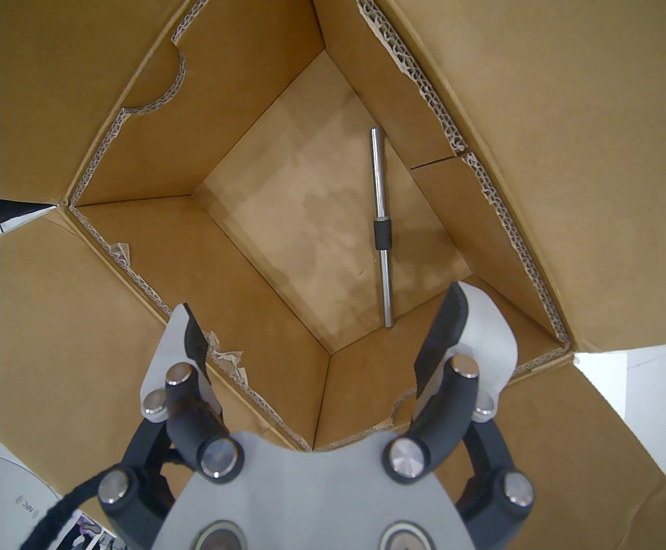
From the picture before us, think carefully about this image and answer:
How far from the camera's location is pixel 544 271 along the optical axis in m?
0.14

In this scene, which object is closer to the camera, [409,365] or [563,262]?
[563,262]

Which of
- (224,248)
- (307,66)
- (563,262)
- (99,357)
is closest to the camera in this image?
(563,262)

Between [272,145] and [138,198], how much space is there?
148 mm

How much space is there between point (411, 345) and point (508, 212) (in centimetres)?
18.2

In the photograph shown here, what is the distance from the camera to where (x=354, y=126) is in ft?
0.85

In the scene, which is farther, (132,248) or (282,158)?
(282,158)

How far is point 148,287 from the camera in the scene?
203 mm

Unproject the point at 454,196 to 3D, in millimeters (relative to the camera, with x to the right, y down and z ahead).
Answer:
(105, -62, 184)

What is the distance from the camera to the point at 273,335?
30.2 centimetres

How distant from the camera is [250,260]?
13.56 inches

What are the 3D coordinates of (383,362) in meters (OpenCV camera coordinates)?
(0.075, 0.099, 0.288)

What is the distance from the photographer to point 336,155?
0.27 metres

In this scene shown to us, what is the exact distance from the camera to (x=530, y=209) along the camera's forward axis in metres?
0.13

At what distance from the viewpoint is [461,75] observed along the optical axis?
0.11 meters

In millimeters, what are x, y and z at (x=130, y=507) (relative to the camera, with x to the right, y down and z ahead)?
(-48, 59, 62)

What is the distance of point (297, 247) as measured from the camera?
32.4 centimetres

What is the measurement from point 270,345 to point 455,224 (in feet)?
0.76

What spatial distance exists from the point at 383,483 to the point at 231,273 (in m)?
0.27

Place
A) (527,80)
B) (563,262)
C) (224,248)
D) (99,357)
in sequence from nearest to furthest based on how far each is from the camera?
1. (527,80)
2. (563,262)
3. (99,357)
4. (224,248)

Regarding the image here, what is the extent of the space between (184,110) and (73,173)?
0.287 feet

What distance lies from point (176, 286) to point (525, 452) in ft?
0.96

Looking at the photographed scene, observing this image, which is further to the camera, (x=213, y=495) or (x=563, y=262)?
(x=563, y=262)
